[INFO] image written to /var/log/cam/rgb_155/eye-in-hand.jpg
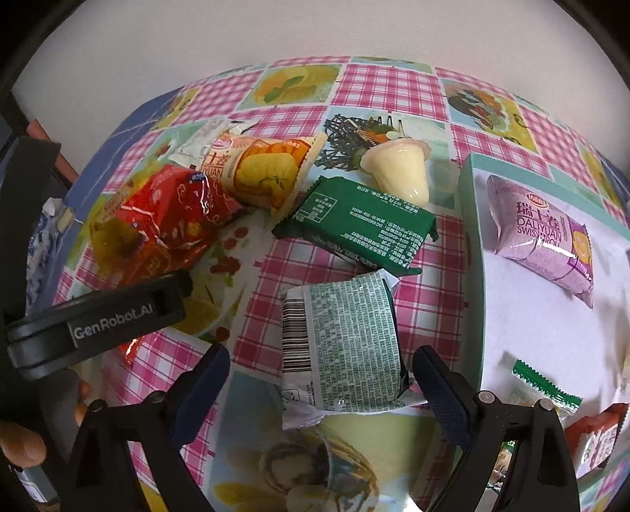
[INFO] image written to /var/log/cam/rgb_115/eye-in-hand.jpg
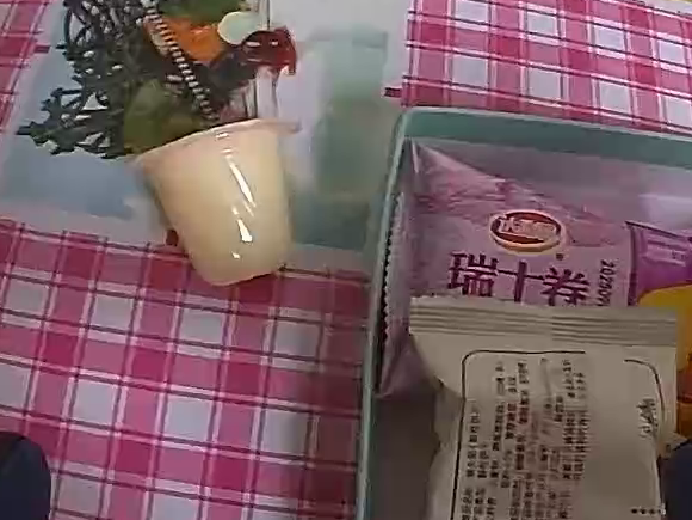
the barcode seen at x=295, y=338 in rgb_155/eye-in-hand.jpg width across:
1 centimetre
